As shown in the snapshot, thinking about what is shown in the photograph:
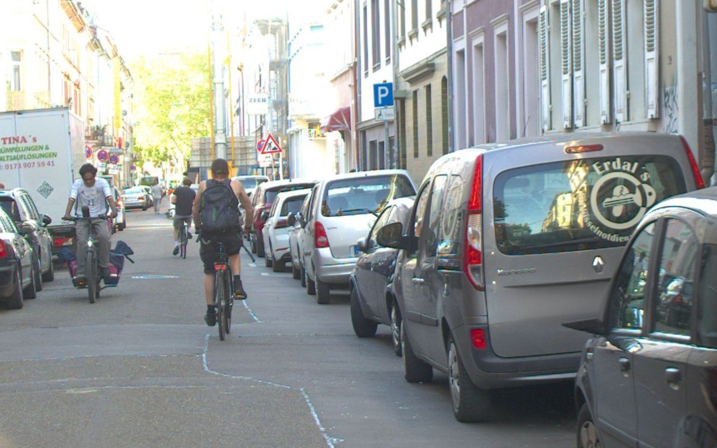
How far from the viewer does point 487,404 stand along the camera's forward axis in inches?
497

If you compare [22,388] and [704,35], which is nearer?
[22,388]

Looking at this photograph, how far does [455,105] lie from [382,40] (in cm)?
1775

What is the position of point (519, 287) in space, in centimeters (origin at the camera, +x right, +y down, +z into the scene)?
(99, 39, 1241)

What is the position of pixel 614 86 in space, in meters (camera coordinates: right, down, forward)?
(3.40, -1.82, 27.04)

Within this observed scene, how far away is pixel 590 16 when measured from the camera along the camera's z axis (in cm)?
2801

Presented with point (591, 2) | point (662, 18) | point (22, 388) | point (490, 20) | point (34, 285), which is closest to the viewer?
point (22, 388)

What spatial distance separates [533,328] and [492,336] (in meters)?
0.25

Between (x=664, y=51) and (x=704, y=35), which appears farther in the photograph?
(x=664, y=51)

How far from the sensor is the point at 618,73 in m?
26.6

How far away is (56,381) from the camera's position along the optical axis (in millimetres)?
15660

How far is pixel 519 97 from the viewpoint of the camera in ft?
114

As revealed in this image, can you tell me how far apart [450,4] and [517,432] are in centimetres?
3242

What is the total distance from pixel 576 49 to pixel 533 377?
702 inches

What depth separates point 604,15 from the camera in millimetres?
27067

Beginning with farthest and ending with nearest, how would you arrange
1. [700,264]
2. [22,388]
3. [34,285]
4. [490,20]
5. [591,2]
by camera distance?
[490,20], [591,2], [34,285], [22,388], [700,264]

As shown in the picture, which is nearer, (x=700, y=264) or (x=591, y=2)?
(x=700, y=264)

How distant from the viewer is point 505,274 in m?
12.4

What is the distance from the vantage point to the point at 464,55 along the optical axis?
4191 centimetres

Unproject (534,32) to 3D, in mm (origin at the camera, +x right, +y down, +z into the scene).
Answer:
(2832, -3069, 32594)

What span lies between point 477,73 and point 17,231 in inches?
650

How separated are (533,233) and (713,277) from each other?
5.24 m

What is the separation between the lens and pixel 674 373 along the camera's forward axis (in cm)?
752
